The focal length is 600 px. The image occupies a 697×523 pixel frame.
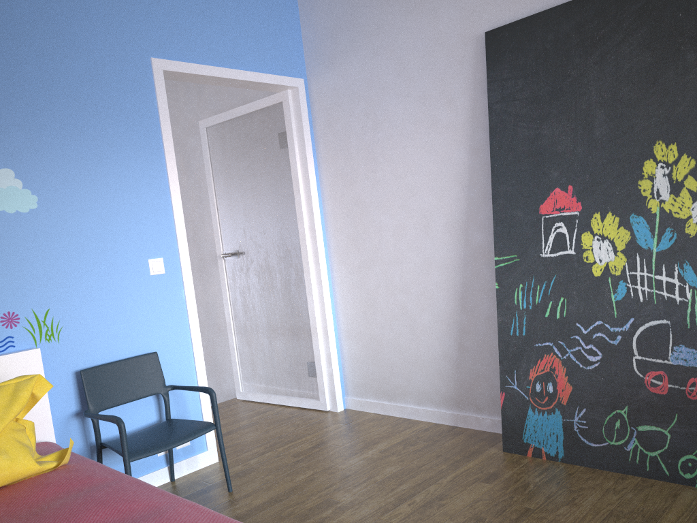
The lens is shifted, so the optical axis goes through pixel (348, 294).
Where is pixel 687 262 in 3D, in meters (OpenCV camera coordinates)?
(1.31, -0.12, 2.33)

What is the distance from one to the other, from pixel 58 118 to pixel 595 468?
9.31 ft

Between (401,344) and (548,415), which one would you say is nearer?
(548,415)

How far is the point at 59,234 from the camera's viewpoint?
2.71 m

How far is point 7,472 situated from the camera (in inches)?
73.5

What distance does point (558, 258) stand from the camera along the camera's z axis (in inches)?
106

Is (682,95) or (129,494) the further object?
(682,95)

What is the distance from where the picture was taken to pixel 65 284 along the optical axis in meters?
2.72

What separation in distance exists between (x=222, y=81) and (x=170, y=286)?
1.22 metres

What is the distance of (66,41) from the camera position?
8.99 ft

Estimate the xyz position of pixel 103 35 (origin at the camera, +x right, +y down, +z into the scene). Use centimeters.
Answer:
(-116, -123, 287)

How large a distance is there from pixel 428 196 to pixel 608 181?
101cm

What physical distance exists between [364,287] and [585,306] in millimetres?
1450

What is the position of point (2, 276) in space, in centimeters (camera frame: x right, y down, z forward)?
(-146, -8, 254)

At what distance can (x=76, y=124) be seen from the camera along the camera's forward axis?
277cm

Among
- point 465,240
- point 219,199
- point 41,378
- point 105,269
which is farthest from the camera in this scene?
point 219,199

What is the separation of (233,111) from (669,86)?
2.72 metres

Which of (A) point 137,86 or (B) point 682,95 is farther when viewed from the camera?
(A) point 137,86

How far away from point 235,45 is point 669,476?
3038mm

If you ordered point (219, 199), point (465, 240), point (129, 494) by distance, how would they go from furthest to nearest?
point (219, 199) → point (465, 240) → point (129, 494)

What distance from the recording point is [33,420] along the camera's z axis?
2536 mm

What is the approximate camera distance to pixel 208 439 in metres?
3.22

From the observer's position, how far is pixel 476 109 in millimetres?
3008
